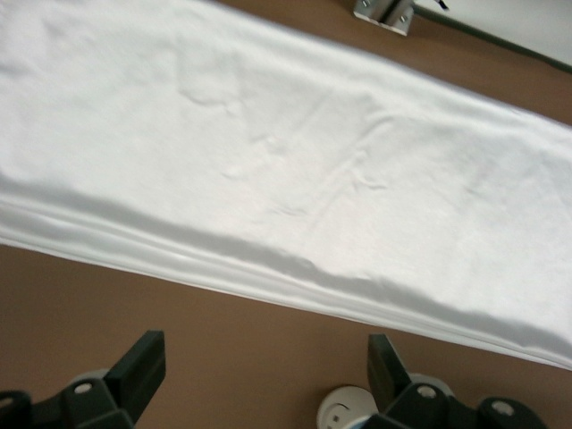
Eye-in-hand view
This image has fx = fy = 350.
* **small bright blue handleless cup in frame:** no
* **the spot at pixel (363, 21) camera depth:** 47.8cm
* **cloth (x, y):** (286, 161)
